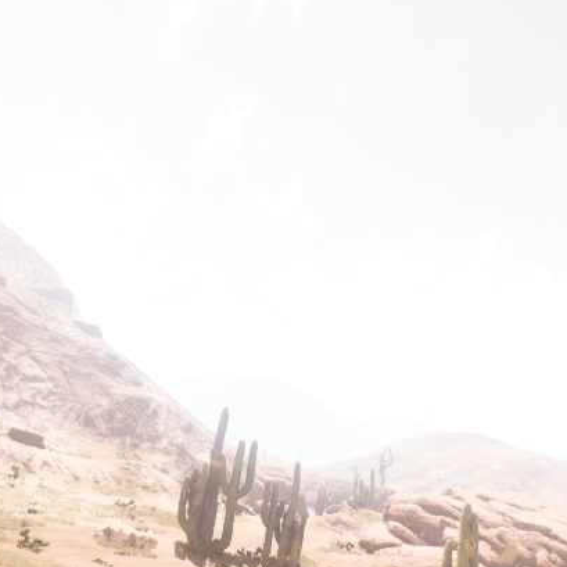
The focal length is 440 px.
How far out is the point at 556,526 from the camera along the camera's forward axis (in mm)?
23312

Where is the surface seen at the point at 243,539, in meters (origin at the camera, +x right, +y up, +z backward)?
(-2.03, -12.76, -20.88)

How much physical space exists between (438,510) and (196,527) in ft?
50.8

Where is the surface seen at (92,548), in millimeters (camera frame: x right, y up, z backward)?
(-6104, -8471, -13027)

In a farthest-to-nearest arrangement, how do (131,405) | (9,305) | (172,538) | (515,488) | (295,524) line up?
(515,488)
(9,305)
(131,405)
(172,538)
(295,524)

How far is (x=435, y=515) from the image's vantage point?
985 inches

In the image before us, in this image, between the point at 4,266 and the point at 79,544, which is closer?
the point at 79,544

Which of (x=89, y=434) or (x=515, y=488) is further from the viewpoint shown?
(x=515, y=488)

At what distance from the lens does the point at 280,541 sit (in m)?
15.3

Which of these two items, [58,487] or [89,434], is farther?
[89,434]

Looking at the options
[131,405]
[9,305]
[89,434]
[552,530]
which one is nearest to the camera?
[552,530]

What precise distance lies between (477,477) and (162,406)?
5239 cm

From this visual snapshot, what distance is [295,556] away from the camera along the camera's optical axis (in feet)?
49.2

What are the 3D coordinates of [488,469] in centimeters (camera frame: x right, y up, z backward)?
(3351, -3109, -7415)

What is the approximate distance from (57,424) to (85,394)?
631 cm

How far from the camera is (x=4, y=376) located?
40214mm

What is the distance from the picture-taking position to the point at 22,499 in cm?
1829

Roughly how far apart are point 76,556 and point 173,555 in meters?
4.43

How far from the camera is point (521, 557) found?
71.1 feet

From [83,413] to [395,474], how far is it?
56.0 meters

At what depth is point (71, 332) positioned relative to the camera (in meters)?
58.0

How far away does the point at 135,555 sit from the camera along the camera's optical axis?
1353 cm

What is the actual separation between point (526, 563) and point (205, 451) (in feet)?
122
